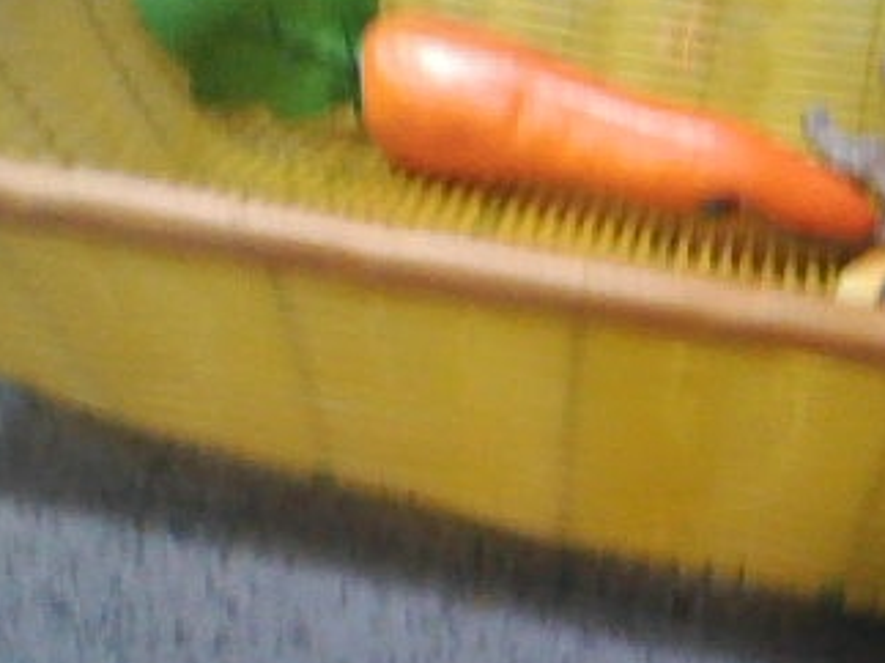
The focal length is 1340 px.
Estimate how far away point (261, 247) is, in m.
0.181
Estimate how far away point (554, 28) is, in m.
0.414
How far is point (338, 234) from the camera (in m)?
0.178
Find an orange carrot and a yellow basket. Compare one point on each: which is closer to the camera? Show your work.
Orange carrot: pixel (467, 105), depth: about 35.2 cm
Yellow basket: pixel (623, 382), depth: about 18.8 cm
Depths: 18.8 < 35.2
Answer: yellow basket
